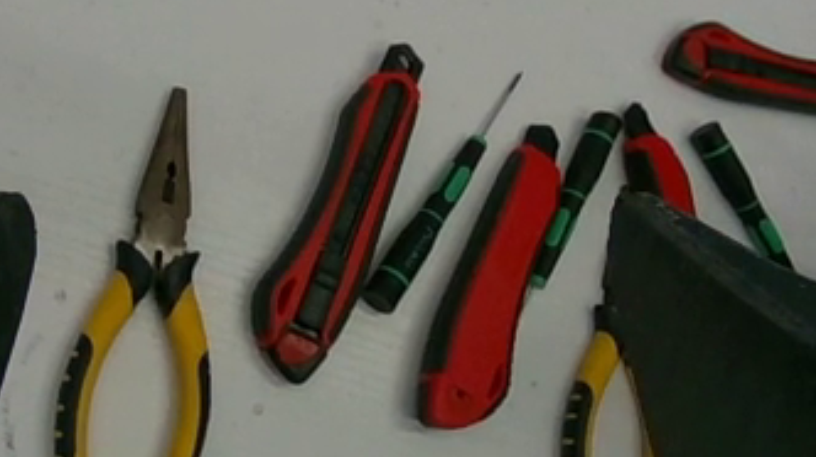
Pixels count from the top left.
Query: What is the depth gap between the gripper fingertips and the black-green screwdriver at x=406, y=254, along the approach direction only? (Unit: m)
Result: 0.134 m.
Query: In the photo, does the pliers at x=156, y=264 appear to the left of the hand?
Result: Yep.
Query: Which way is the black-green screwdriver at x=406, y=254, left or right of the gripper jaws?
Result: That's right.
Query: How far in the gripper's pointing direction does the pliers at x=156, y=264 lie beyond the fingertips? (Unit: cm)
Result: The pliers at x=156, y=264 is 10.8 cm ahead.
